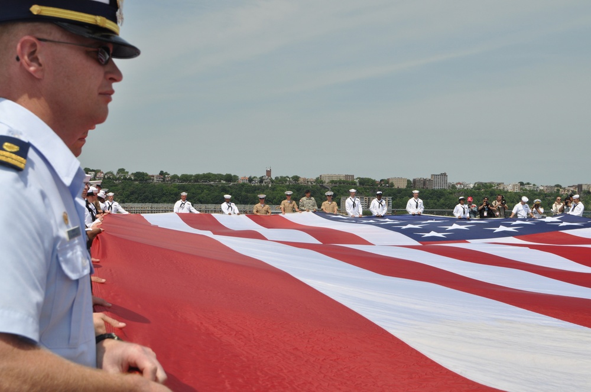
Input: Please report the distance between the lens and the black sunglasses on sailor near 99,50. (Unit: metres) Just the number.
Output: 1.190
